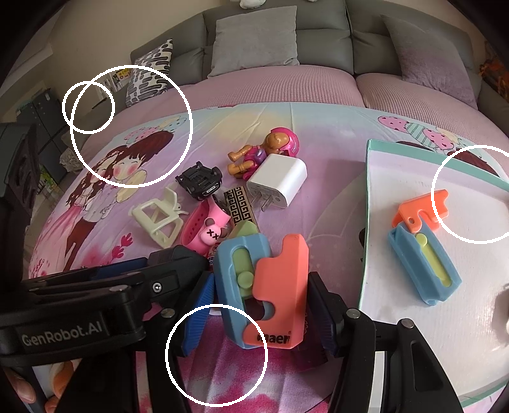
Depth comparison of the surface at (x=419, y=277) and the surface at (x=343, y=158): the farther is the surface at (x=343, y=158).
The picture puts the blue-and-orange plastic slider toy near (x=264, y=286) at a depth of 105 mm.
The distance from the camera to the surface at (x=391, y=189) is 158 mm.
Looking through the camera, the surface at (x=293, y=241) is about 117 mm away.
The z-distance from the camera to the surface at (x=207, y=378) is 99 mm.
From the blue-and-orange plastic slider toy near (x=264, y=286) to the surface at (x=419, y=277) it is 107 mm.
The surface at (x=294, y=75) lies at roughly 466 mm from the camera.
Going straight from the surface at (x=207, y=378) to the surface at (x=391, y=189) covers 224 mm.
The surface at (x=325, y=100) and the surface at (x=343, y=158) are 255 mm apart.
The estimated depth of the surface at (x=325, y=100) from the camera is 349 mm.
